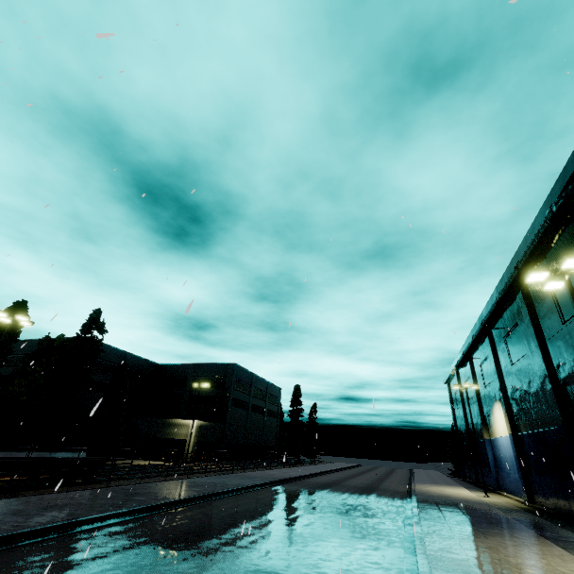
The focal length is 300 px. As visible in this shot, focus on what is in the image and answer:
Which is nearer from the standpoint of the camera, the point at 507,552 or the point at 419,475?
the point at 507,552

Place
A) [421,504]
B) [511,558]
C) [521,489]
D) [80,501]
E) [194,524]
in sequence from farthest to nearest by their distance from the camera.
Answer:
1. [521,489]
2. [421,504]
3. [80,501]
4. [194,524]
5. [511,558]

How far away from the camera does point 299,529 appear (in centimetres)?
1271

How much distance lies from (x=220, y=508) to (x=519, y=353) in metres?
24.8

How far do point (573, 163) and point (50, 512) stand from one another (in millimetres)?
26717

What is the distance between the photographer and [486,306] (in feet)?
91.4

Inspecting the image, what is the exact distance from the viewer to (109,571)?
7.60m

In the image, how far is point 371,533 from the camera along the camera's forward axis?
12.7m

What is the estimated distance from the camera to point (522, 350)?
23688mm

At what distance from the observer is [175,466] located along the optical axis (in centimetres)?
3113

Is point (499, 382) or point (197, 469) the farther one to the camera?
point (197, 469)

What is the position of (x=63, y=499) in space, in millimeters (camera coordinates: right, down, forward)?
(-10229, 9796, 13825)

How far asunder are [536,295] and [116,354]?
54.3 meters

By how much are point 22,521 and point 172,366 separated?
4867 centimetres

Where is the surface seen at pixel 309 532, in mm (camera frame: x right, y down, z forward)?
(912, 10134, 12241)

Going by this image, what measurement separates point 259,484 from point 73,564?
60.3 feet

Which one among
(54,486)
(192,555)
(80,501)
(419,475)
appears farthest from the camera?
(419,475)

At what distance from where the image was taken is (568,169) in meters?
14.3

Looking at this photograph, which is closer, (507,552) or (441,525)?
(507,552)

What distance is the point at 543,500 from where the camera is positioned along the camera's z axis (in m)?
22.0

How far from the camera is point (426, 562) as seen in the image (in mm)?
8861

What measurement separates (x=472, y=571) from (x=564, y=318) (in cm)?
1569

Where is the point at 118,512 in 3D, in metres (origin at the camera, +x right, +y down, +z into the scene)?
(-6.87, 9.22, 12.28)
